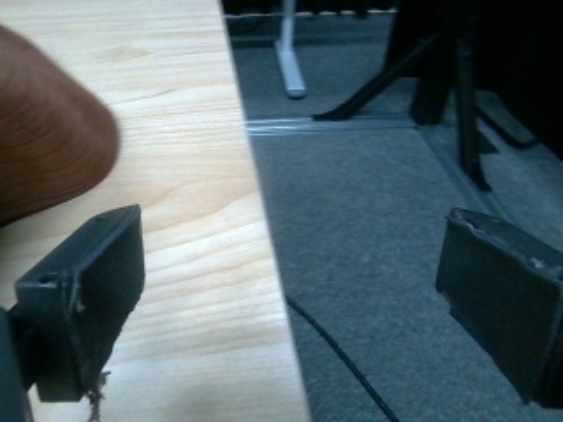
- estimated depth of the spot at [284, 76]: 154.4 cm
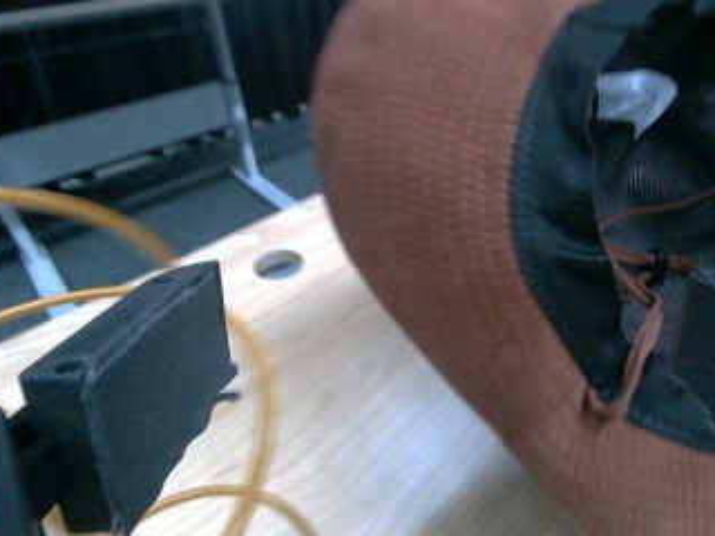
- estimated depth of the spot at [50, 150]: 151.0 cm
